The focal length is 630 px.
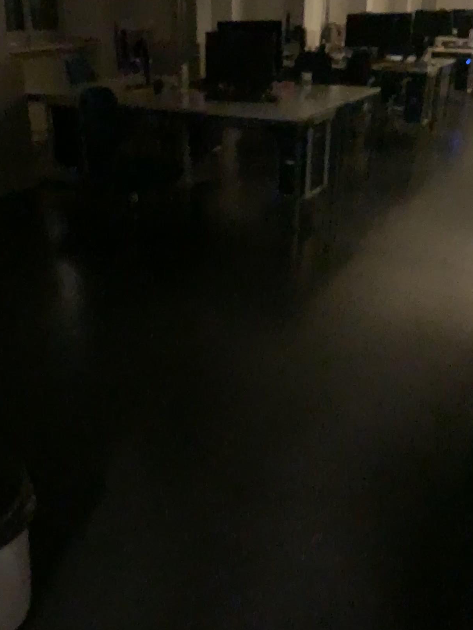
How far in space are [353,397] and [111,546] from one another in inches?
43.1

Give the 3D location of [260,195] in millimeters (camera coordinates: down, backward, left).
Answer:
(-918, -4850, -182)

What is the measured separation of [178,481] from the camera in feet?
6.52

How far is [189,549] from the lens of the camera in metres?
1.74

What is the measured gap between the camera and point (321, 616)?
155 centimetres

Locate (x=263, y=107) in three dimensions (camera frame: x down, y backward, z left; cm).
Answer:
(-142, -432, -18)

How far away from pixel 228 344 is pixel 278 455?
793 millimetres

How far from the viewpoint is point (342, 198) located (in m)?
4.73

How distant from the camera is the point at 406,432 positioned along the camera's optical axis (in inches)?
87.1

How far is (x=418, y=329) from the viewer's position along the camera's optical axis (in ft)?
9.56

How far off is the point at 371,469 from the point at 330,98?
3.22 metres

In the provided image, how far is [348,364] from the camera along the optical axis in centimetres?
264

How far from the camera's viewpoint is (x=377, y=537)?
1781 mm

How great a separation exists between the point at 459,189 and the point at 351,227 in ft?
4.21

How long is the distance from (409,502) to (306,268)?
6.12ft

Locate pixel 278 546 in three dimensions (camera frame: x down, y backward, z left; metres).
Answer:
(0.65, -1.75, -0.12)

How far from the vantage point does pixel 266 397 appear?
2.42 metres
